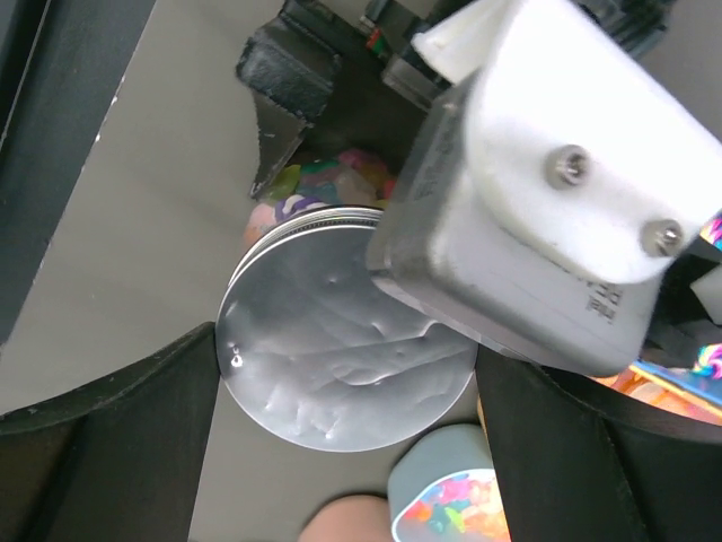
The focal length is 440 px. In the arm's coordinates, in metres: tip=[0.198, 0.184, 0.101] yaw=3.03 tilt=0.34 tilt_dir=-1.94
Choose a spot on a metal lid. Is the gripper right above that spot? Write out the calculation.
Metal lid: pixel (329, 361)
Going straight down, the gripper lands at: (349, 334)
Offset right in the picture ≈ -0.007 m
Offset up in the picture ≈ 0.000 m
Picture right, in the arm's axes = (cos(yaw), sin(yaw)) = (cos(3.03), sin(3.03)) = (-0.994, 0.111)
Picture up, in the arm's axes = (-sin(yaw), cos(yaw)) = (-0.111, -0.994)
Move = offset right * picture right + offset up * picture up = -0.007 * (-0.994, 0.111) + 0.000 * (-0.111, -0.994) = (0.007, -0.001) m
Target = tip + move = (0.198, 0.184) + (0.007, -0.001) = (0.205, 0.183) m
Length of the move = sqrt(0.007^2 + (-0.001)^2) = 0.007 m
Lined up (within 0.02 m)? 0.007 < 0.02, so yes
